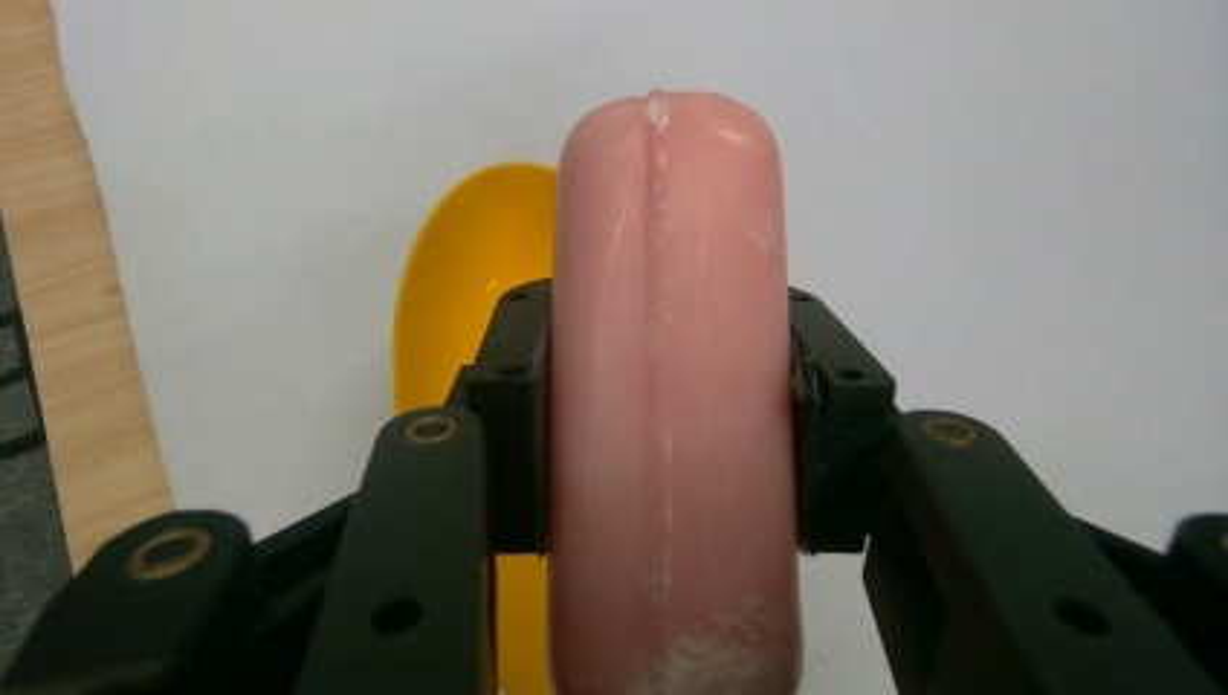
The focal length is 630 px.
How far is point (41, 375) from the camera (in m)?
0.190
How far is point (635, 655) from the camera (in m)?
0.076
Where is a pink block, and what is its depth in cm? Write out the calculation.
Position in the image: (670, 415)
Edges: (551, 393), (789, 393)
Span in the image = 789 − 551 = 238 px
Physical span ≈ 3.3 cm
Depth = focal length × physical span / span in the image = 630 × 3.3 / 238 = 8.7 cm
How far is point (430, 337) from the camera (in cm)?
14.5
